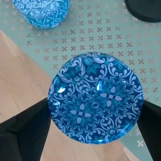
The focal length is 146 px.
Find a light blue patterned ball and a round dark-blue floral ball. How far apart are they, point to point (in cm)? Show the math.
Light blue patterned ball: at (41, 10), depth ≈ 16.0 cm
Round dark-blue floral ball: at (95, 96), depth ≈ 9.0 cm
Offset across the image ≈ 10.1 cm
Depth offset = 16.0 - 9.0 = 7.0 cm
Straight-line distance = √(offset across the image² + depth offset²) = √(10.1² + 7.0²) = 12.3 cm
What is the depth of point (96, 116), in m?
0.09
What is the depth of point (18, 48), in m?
0.34
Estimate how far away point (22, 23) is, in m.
0.19
